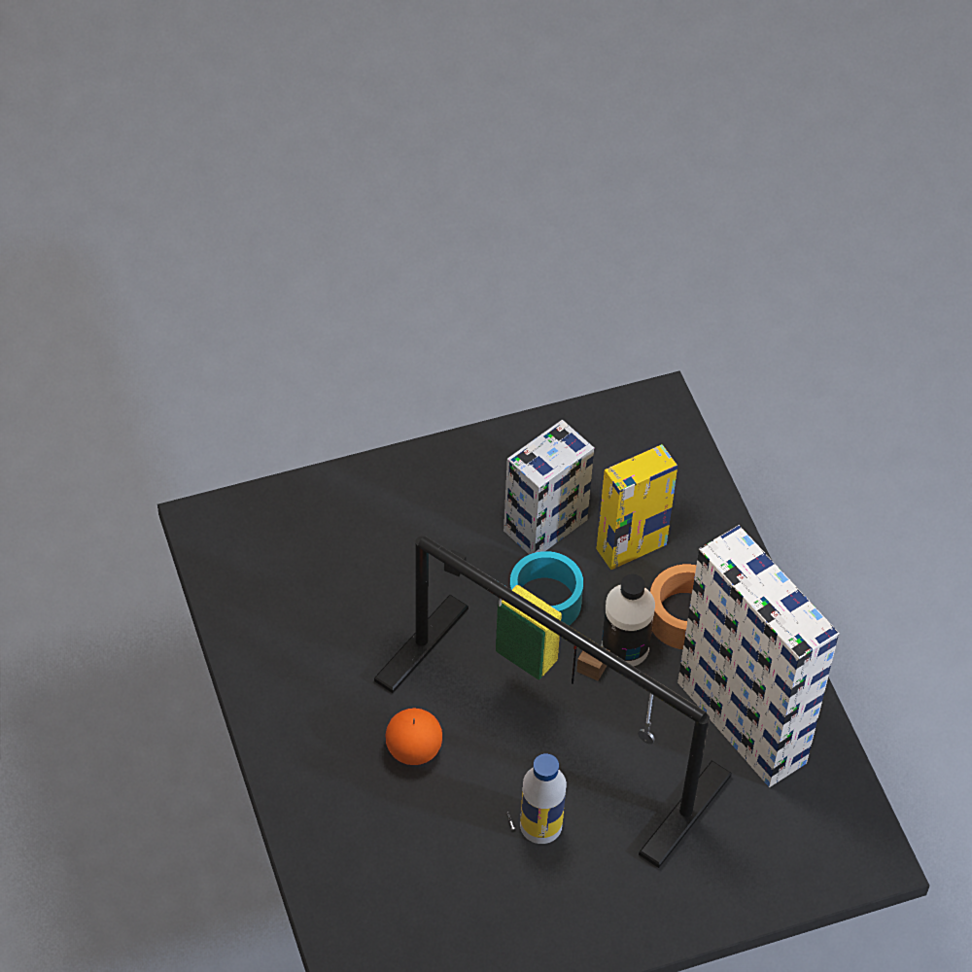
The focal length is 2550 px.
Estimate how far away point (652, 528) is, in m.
3.323
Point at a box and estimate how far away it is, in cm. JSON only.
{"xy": [755, 655], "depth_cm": 301.5}
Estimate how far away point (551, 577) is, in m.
3.340
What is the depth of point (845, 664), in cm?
411.7
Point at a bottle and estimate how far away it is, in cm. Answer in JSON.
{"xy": [629, 620], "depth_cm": 318.0}
